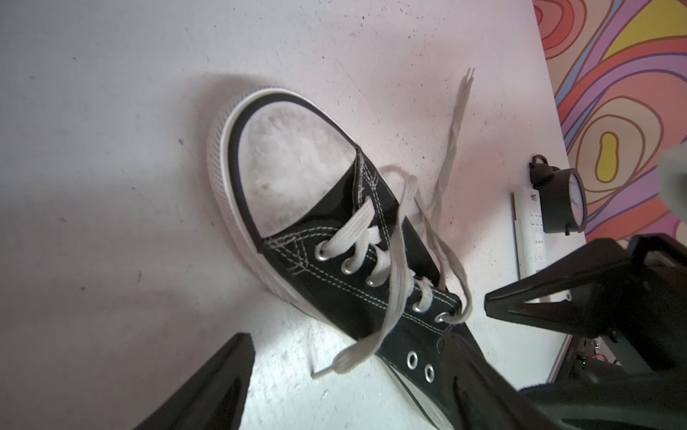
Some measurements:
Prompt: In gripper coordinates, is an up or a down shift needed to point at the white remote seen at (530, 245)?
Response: down

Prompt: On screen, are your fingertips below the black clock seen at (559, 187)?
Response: yes

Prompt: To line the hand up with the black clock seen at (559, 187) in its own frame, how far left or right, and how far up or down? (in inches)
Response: right by 11.4 in, then down by 1.2 in

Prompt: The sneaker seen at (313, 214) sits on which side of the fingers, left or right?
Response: left

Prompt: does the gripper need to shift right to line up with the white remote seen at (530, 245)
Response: yes

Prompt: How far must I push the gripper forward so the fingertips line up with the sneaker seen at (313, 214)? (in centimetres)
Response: 3.9 cm

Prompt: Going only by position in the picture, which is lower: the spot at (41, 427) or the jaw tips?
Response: the spot at (41, 427)

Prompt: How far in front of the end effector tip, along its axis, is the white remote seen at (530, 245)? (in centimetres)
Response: 17.9 cm

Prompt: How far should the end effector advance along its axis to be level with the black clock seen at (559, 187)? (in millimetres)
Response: 242 mm

